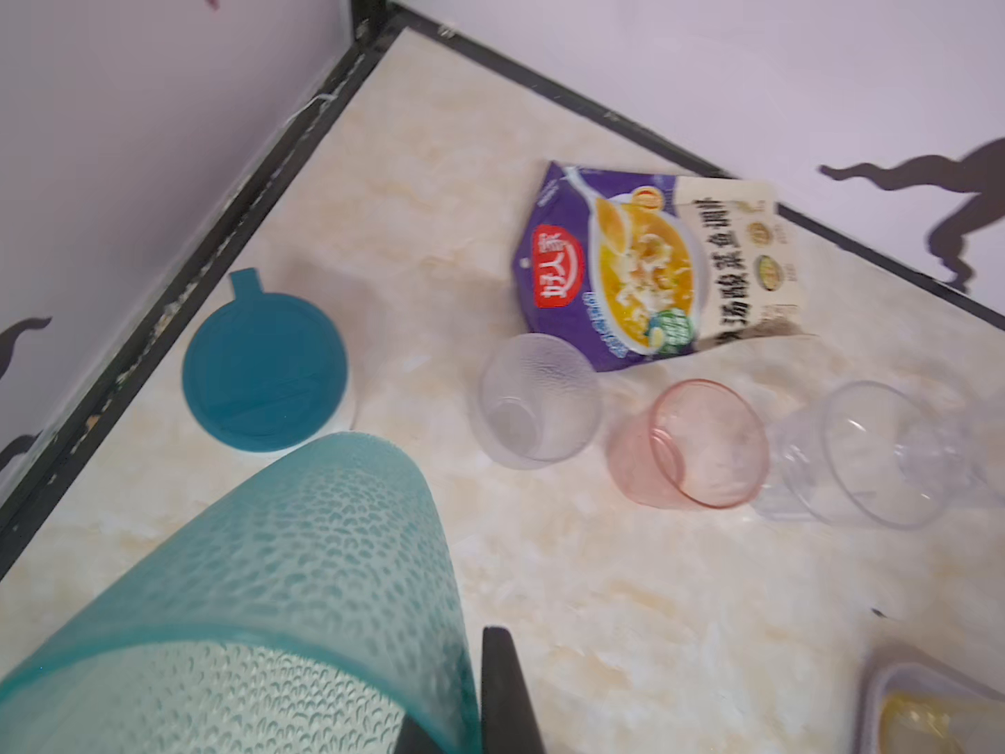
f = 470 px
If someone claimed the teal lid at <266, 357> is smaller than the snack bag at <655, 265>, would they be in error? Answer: no
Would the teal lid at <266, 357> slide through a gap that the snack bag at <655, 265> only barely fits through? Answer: yes
